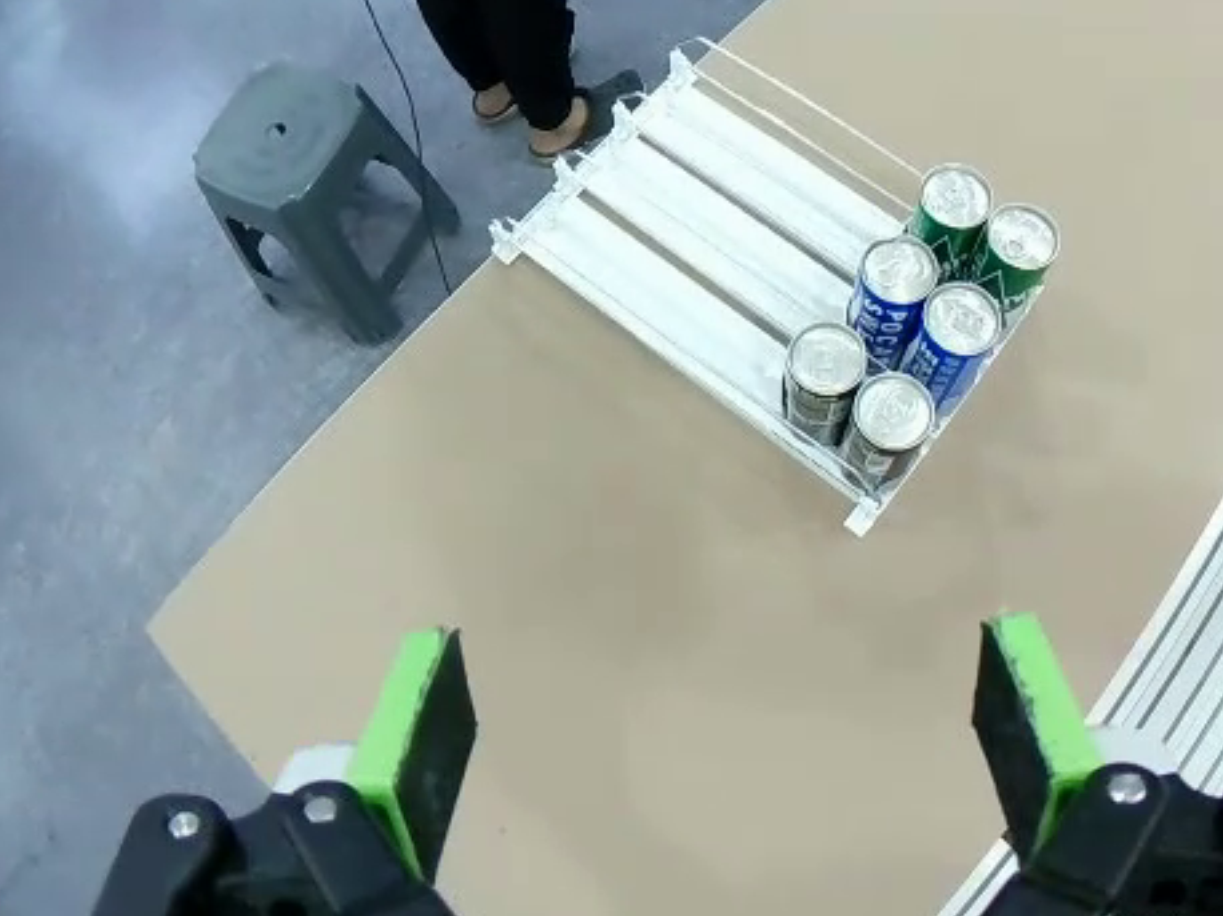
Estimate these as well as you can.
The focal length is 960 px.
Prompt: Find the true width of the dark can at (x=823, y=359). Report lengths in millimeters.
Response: about 46 millimeters

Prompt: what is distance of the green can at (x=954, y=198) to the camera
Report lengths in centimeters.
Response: about 63.9 centimeters

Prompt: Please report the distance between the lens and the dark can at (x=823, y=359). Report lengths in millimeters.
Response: about 614 millimeters

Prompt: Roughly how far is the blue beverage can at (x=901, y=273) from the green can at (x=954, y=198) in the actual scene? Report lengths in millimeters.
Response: about 71 millimeters

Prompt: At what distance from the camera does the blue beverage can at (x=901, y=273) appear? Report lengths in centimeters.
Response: about 61.7 centimeters

